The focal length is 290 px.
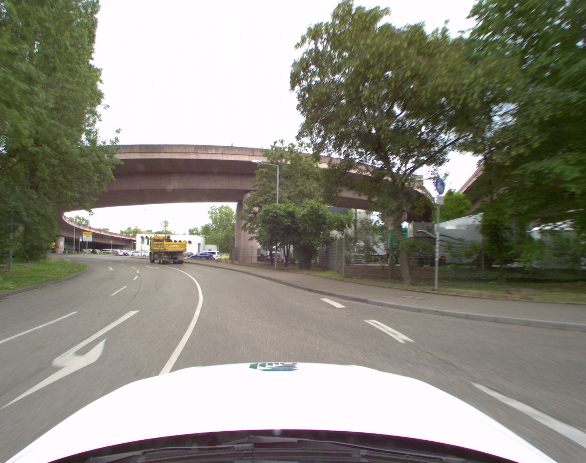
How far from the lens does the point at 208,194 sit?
38.1 m

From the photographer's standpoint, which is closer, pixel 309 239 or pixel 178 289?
pixel 178 289

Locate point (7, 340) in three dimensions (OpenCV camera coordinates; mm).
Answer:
(-5206, 1945, 4778)

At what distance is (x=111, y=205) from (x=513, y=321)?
153 ft

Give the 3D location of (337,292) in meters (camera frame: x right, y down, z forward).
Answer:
(1.45, 2.04, 9.85)

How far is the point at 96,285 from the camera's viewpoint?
44.0ft

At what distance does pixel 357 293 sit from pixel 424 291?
8.20 feet

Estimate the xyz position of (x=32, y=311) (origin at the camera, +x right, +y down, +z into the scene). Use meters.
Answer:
(-7.10, 2.13, 7.25)

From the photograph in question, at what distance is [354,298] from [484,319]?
3.31m

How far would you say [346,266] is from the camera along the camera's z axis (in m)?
19.5

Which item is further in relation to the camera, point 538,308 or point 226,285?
point 226,285

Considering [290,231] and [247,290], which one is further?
[290,231]

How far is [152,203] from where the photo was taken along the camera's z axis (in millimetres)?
40353

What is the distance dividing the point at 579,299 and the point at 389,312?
19.8 feet

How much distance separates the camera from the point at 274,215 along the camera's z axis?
65.7 ft

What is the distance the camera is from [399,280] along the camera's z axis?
15175 millimetres

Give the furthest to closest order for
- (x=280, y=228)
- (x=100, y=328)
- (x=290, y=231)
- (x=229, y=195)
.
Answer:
(x=229, y=195) → (x=290, y=231) → (x=280, y=228) → (x=100, y=328)

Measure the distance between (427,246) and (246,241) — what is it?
2303 cm

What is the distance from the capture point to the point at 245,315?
698 centimetres

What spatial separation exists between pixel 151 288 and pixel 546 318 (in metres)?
13.2

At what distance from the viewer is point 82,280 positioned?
1583 cm

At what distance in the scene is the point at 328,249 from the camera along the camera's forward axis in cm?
2374

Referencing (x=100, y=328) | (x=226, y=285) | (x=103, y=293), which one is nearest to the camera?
(x=100, y=328)
